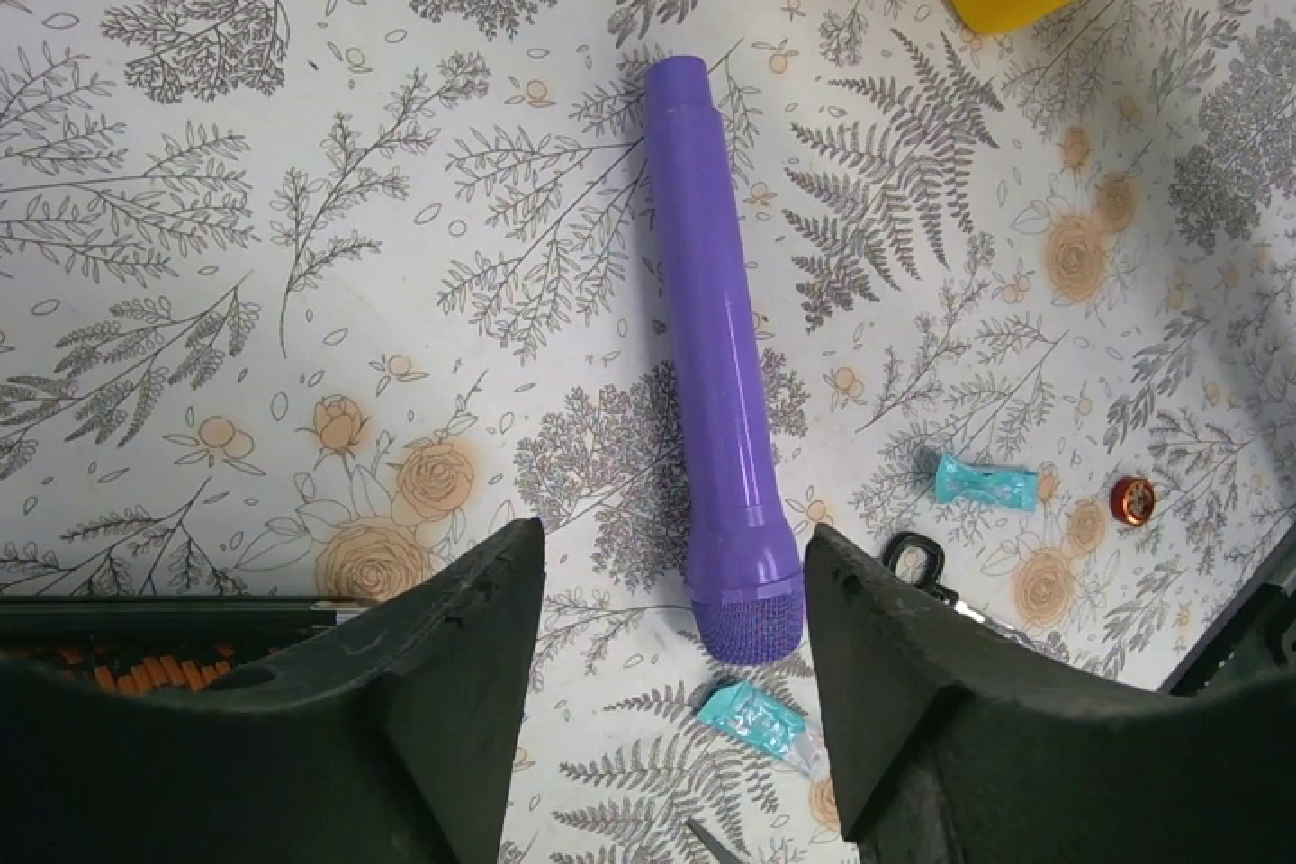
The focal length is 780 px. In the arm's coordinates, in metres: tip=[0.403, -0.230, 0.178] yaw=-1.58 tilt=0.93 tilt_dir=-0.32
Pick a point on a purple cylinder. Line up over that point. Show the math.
Purple cylinder: at (742, 553)
Spot straight below the gripper: (520, 486)
Offset right in the image ≈ 0.076 m
Offset up in the image ≈ -0.024 m
Image right, in the arm's axes = (cos(yaw), sin(yaw)) = (cos(-1.58), sin(-1.58)) = (-0.009, -1.000)
Image up, in the arm's axes = (-sin(yaw), cos(yaw)) = (1.000, -0.009)
Move = offset right · image right + offset up · image up = 0.076 · (-0.009, -1.000) + (-0.024) · (1.000, -0.009) = (-0.025, -0.076) m
Target = tip + move = (0.403, -0.230) + (-0.025, -0.076) = (0.378, -0.306) m
Length of the move = √((-0.025)² + (-0.076)²) = 0.080 m
Lined up before moving (within 0.02 m)? 0.080 ≥ 0.02, so no
